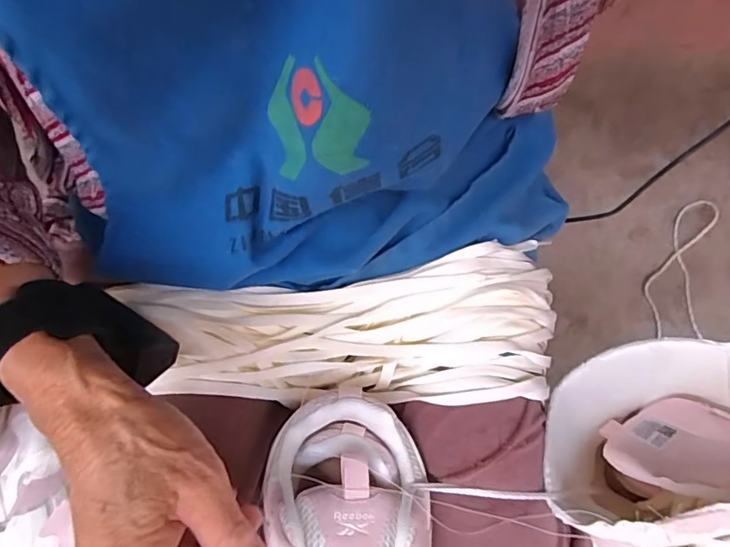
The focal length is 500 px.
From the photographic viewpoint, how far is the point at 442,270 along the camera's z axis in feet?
1.16

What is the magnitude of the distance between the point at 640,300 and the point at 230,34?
0.78 meters

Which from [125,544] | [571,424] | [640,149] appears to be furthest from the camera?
[640,149]

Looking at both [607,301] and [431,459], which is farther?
[607,301]

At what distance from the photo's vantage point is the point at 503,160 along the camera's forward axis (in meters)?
0.38

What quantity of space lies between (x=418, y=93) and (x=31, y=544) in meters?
0.58

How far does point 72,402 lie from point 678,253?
2.922 ft

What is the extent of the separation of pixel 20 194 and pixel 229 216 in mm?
118

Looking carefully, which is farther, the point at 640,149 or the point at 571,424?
the point at 640,149

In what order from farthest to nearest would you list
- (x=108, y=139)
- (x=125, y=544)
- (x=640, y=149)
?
(x=640, y=149) > (x=108, y=139) > (x=125, y=544)

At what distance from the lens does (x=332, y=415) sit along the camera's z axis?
1.071 ft

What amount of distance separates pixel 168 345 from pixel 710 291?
0.85 meters

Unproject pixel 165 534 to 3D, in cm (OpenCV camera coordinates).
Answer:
(-8.2, 10.8, 20.6)

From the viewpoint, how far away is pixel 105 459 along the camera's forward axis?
206 millimetres

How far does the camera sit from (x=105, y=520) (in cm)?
19.9

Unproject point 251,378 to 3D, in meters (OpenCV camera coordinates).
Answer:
(-0.077, 0.071, 0.341)

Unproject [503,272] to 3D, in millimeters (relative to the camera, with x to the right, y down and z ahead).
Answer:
(102, -1, 370)

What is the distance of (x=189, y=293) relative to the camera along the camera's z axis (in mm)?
341

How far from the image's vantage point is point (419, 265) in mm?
355

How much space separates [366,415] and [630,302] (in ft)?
2.11

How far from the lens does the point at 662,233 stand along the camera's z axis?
2.757 feet

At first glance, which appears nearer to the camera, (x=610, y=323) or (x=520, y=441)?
(x=520, y=441)

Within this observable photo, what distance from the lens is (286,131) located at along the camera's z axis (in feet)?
0.86
